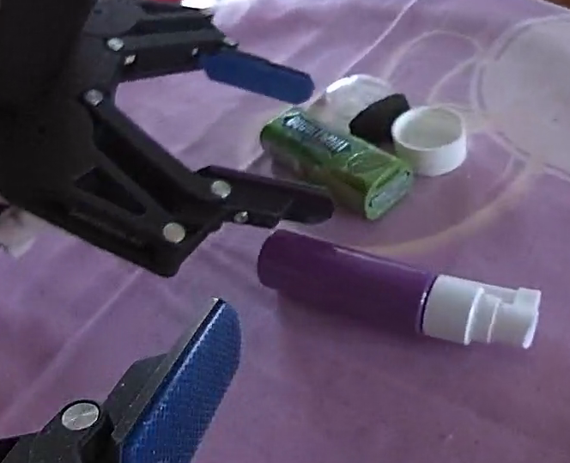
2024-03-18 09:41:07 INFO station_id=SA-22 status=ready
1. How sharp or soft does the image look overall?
The image looks somewhat soft and blurry, without much fine detail.
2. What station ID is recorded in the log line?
SA-22
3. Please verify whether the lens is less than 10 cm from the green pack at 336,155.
no
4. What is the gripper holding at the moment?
Nothing
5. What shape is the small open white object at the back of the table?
It is a short, round, hollow cylinder, like a ring or cap.
